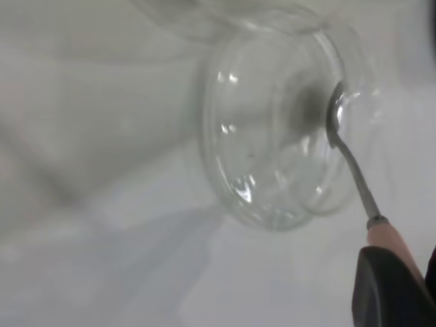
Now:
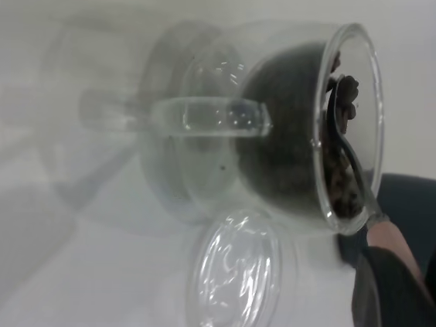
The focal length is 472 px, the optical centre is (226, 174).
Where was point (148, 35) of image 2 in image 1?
out of view
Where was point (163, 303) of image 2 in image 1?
[194, 163]
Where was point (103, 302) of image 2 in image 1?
[98, 175]
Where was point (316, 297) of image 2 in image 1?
[413, 123]
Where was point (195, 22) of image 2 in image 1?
out of view
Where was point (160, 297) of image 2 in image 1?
[187, 155]
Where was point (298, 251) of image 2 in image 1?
[381, 68]
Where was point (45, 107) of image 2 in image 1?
out of view
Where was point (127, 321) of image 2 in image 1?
[144, 193]
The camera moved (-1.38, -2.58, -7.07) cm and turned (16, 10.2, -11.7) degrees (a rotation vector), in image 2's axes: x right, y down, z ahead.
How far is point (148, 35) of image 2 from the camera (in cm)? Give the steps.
In image 1: out of view, so can't triangulate
Estimated depth: about 21.3 cm
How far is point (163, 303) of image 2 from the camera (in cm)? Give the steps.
In image 1: (194, 163)
Lens distortion: small
With the camera's turn undone = (194, 163) rotated by (-16, -10.2, 11.7) degrees = (94, 283)
Disparity in x = 94 - 163 = -69 px
Pixels from centre = 94 - 226 = -132 px
Depth = (focal length * move right - pixels from centre * move ahead) / disparity = (472 * (-1.38) - (-132) * (-7.07)) / (-69) = (-651.36 - 933.24) / (-69) = -1584.6 / (-69) = 23.0 cm
